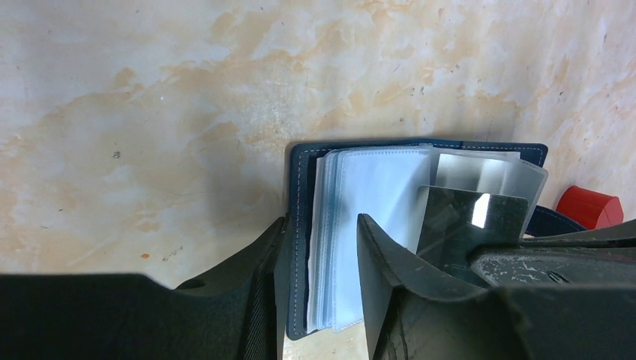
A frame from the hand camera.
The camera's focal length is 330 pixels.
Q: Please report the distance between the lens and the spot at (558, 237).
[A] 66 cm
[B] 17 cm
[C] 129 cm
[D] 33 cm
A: [B] 17 cm
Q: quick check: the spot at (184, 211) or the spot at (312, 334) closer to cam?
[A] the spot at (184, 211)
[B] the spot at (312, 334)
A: [A] the spot at (184, 211)
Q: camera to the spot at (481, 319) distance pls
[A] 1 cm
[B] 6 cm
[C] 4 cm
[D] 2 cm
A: [C] 4 cm
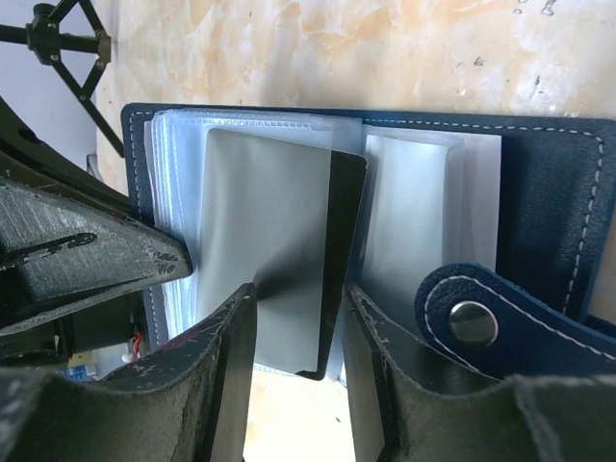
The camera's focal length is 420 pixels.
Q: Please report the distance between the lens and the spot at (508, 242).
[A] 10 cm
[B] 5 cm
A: [A] 10 cm
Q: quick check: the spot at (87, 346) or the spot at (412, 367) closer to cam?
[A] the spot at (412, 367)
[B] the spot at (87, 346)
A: [A] the spot at (412, 367)
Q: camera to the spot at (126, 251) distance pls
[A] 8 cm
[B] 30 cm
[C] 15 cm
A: [C] 15 cm
